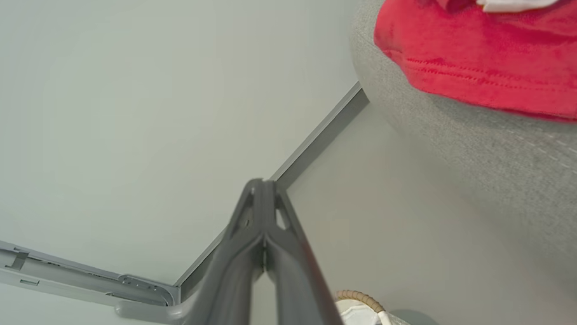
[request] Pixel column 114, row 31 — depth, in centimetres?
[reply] Roughly 50.2 centimetres.
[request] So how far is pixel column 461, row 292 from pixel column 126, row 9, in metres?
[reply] Roughly 0.673 metres.
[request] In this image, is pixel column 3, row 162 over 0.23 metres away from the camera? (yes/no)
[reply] Yes.
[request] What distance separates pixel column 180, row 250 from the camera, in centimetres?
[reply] Roughly 82.8 centimetres.
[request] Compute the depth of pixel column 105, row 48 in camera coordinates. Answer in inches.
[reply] Roughly 20.1 inches.
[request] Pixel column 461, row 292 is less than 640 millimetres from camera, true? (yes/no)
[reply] Yes.
